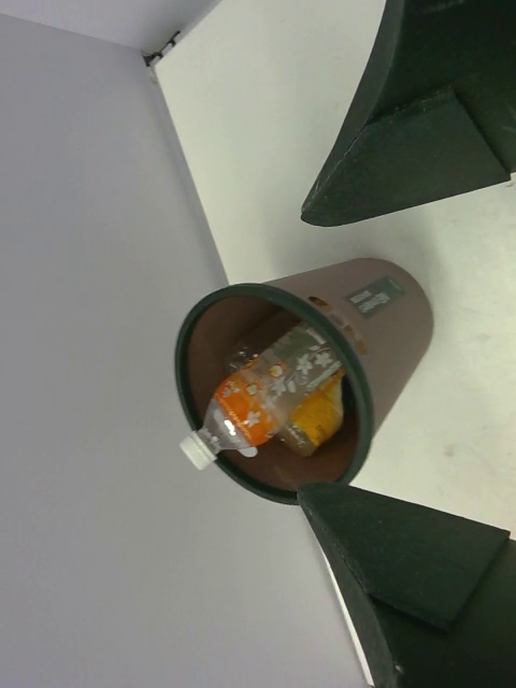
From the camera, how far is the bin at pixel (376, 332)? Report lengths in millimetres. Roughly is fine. around 344 mm
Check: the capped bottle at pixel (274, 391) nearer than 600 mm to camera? yes
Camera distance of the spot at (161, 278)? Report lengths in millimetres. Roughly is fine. around 577 mm
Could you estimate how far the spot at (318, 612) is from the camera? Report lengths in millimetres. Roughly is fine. around 707 mm
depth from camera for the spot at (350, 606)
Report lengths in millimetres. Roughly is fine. around 96 mm
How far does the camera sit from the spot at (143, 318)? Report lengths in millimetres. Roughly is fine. around 544 mm
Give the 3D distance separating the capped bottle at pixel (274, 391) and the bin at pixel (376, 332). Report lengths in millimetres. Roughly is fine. around 96 mm
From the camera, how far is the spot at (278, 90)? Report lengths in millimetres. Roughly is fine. around 505 mm
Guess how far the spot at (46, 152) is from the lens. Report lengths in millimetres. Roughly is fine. around 483 mm
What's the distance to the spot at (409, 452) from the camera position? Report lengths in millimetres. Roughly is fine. around 562 mm
